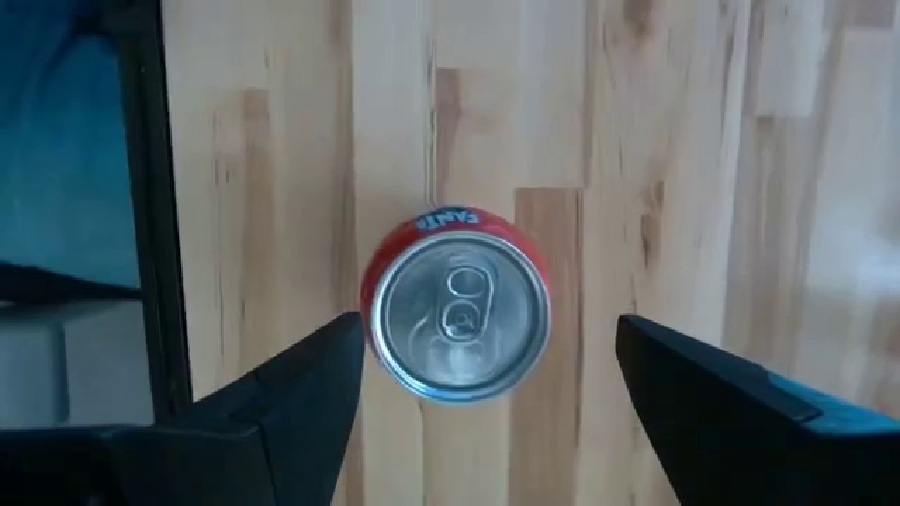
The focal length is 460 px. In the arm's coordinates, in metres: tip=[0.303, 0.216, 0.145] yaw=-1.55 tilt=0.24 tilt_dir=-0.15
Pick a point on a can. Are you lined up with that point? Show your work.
Can: pixel (454, 293)
Where the gripper would land: (489, 303)
Gap right in the picture ~ -0.010 m
Gap up in the picture ~ 0.003 m
Picture right, in the arm's axes = (cos(yaw), sin(yaw)) = (cos(-1.55), sin(-1.55)) = (0.021, -1.000)
Picture up, in the arm's axes = (-sin(yaw), cos(yaw)) = (1.000, 0.021)
Move = gap right * picture right + gap up * picture up = -0.010 * (0.021, -1.000) + 0.003 * (1.000, 0.021) = (0.003, 0.010) m
Goal = tip + move = (0.303, 0.216) + (0.003, 0.010) = (0.306, 0.226) m
Distance to move = sqrt(0.003**2 + 0.010**2) = 0.010 m
Lined up (within 0.02 m)? 0.010 < 0.02, so yes
